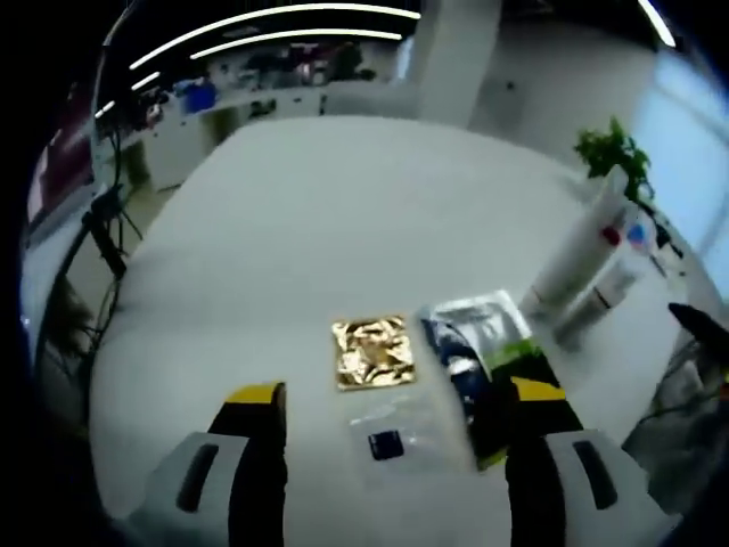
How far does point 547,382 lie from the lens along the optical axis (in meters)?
0.181

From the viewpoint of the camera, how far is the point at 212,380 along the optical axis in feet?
0.494

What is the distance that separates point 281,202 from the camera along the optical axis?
324 millimetres

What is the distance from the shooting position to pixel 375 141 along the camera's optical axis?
0.565 m

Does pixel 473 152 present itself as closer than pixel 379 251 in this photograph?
No

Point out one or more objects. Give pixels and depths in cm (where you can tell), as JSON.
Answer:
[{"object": "green packet", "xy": [506, 386]}, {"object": "gold packet", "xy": [371, 351], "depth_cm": 19.4}]

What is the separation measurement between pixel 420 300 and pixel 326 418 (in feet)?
0.464

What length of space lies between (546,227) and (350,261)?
39.3 cm

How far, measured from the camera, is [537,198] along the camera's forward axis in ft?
1.622

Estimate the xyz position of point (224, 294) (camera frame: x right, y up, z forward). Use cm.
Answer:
(-16.7, -1.4, 20.8)

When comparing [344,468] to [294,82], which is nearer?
[344,468]

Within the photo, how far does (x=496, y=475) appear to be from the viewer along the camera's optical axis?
13.0 cm

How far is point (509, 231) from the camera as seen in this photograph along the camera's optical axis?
35.6cm

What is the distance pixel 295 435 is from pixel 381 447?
0.205 feet

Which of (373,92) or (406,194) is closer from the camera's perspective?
(406,194)

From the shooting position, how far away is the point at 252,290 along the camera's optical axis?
218 mm

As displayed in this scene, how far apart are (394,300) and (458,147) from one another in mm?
640

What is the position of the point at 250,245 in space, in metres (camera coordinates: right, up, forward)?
(-0.167, 0.042, 0.257)
